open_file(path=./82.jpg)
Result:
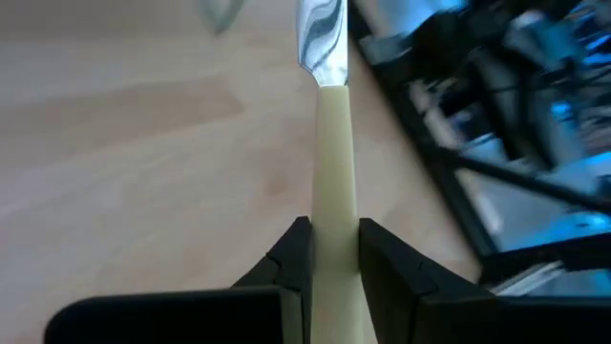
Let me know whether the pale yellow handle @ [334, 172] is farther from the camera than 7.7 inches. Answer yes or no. No.
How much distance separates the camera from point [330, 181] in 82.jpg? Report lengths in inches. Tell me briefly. About 4.1 inches from the camera.
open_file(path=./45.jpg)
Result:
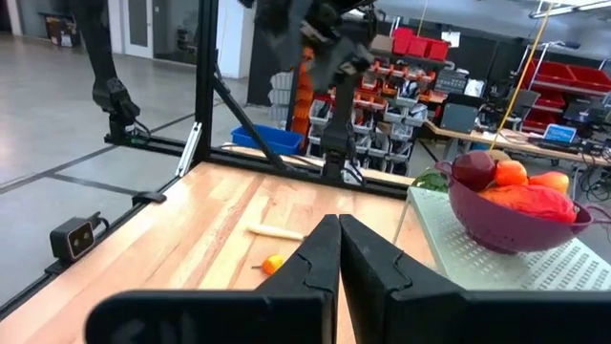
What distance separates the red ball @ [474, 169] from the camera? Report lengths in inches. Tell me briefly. Estimated at 14.1 inches.
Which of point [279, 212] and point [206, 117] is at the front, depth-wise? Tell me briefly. The closer one is point [279, 212].
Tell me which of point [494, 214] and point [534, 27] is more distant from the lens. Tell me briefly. Point [534, 27] sits farther back.
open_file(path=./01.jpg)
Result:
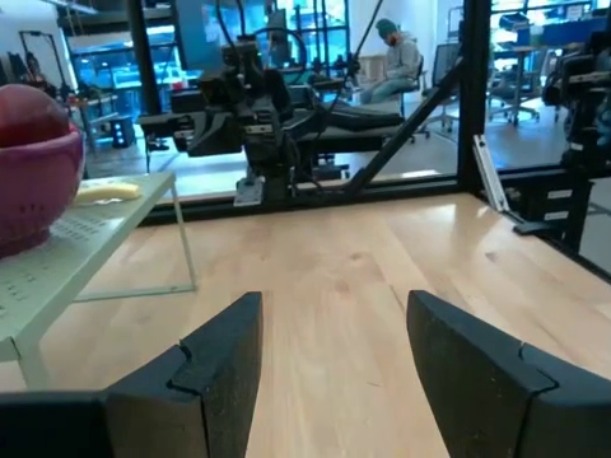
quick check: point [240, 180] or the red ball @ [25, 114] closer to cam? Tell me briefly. The red ball @ [25, 114] sits closer.
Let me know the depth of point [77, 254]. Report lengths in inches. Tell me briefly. 10.7 inches, roughly.
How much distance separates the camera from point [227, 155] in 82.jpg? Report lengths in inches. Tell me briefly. About 11.6 inches from the camera.
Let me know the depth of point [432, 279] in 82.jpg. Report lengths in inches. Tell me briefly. The depth is 2.5 inches.
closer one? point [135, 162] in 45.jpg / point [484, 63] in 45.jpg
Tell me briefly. Point [135, 162] in 45.jpg, by the look of it.
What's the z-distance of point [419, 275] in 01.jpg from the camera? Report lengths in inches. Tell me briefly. I'd estimate 20.1 inches.
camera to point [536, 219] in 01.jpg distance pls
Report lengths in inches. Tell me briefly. Estimated at 32.0 inches.
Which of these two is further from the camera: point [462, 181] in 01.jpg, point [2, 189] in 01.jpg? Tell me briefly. point [462, 181] in 01.jpg
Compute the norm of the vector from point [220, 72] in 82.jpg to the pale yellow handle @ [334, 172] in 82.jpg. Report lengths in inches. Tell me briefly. Roughly 10.5 inches.
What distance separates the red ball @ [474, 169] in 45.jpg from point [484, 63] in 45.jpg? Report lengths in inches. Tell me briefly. approx 176.0 inches
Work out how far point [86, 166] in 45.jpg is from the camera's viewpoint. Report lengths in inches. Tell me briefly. Somewhere near 94.4 inches.
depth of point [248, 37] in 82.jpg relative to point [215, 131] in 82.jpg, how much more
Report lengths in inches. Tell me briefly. Looks like 3.0 inches.
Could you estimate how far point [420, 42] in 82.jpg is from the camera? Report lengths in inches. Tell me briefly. 18.9 inches or so.
